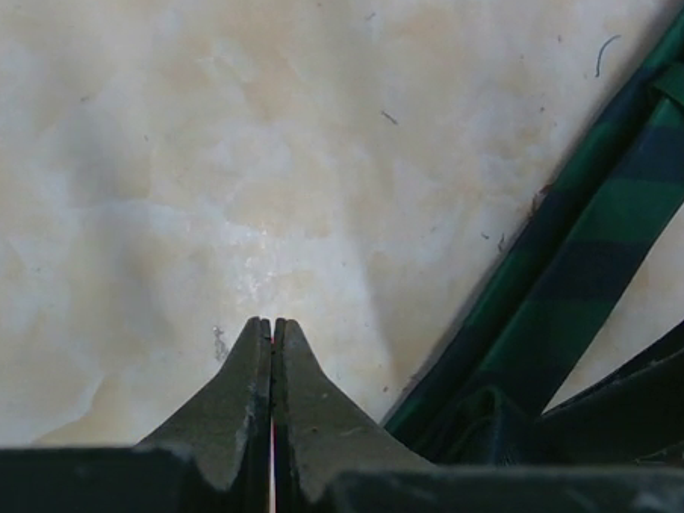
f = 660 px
The point at <503, 127> is further than the point at <153, 271> by how much?
Answer:
Estimated 0.062 m.
The point at <678, 44> is further than the point at <286, 315> by how much?
Answer:
Estimated 0.076 m.
depth of the point at <666, 176>
Answer:
Looks like 0.261 m.
From this vantage point, how far off is the point at <554, 292>?
Answer:
0.234 m, roughly.
depth from camera for the point at <401, 56>
Answer:
0.218 m, roughly.
